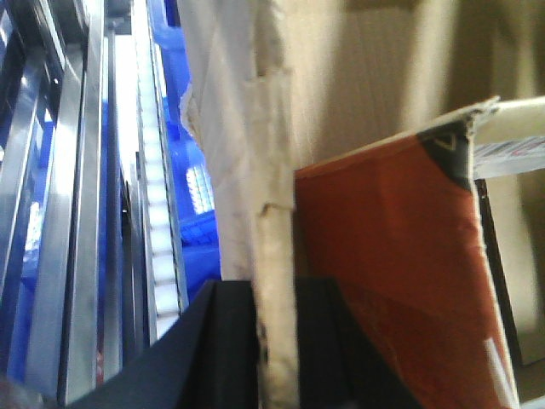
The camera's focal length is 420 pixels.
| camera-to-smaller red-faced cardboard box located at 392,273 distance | 0.15 metres |
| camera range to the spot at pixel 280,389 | 0.07 metres |
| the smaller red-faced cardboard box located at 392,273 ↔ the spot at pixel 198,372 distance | 0.10 metres |
